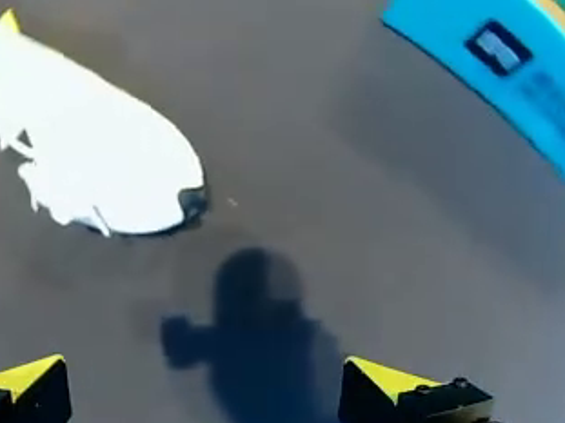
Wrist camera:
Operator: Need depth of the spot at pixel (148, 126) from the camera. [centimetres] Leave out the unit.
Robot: 24.6
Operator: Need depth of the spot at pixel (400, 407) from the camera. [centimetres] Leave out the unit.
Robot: 8.2
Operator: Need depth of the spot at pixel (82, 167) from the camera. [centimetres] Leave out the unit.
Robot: 22.9
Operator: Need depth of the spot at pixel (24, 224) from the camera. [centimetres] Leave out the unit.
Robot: 27.6
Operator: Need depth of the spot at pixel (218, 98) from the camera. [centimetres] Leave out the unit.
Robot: 31.8
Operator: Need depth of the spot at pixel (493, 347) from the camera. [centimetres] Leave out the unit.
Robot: 33.8
